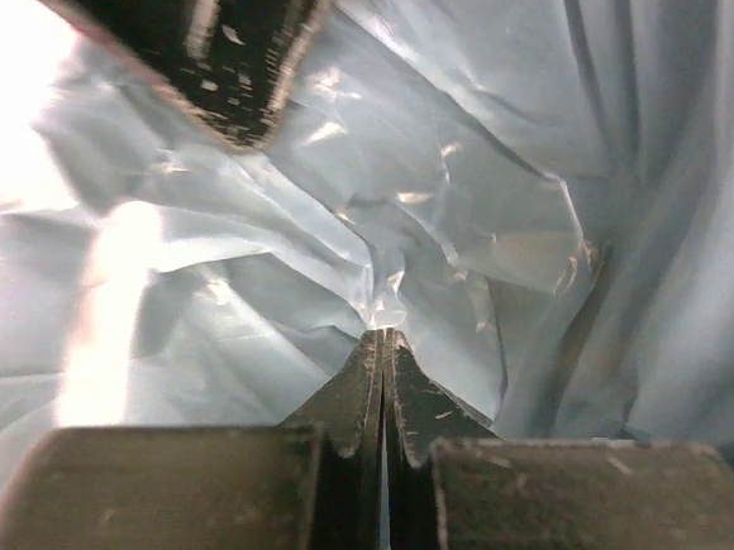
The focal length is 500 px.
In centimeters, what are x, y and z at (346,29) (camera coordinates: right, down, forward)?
(-0.6, -7.3, 14.7)

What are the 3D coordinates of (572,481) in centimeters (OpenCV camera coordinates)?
(1.3, 1.3, 3.1)

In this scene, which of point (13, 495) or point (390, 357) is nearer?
point (13, 495)

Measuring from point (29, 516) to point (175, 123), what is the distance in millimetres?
115

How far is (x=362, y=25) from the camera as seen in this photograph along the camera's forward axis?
14.6 centimetres

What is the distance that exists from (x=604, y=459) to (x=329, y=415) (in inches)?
2.28

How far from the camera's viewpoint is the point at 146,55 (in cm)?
9.2

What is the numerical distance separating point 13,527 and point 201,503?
1.2cm

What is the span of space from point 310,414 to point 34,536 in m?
0.057

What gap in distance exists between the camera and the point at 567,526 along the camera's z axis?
0.097ft

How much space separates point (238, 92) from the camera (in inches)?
4.49

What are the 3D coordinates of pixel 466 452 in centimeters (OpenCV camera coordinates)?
(0.7, 1.2, 3.3)

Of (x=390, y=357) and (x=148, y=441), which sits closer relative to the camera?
(x=148, y=441)

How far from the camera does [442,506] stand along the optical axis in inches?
1.23

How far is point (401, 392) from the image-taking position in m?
0.096

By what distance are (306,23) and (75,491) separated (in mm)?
104

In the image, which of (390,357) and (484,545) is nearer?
(484,545)

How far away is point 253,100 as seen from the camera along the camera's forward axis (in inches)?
4.67

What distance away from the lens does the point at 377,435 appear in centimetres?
7.9

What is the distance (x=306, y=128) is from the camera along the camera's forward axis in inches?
6.24
